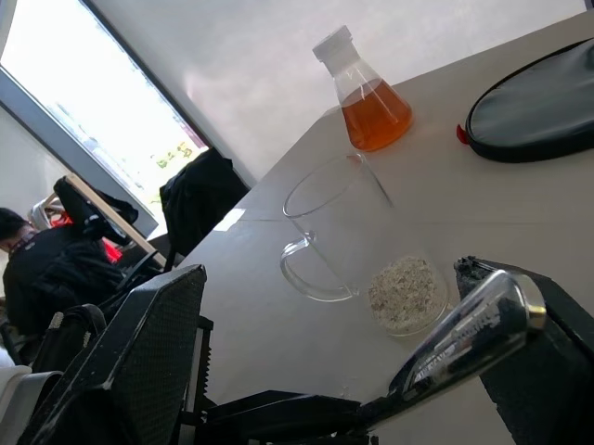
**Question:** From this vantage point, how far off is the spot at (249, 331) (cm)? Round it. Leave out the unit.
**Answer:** 40

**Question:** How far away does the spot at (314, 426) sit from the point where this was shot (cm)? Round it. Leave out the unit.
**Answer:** 14

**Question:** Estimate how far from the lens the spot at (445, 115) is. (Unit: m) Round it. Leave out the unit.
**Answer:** 0.49

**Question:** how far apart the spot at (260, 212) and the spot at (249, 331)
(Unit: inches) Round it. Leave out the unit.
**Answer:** 12

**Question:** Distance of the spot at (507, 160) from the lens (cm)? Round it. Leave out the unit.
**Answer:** 34

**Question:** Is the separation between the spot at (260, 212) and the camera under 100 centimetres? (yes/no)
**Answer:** Yes

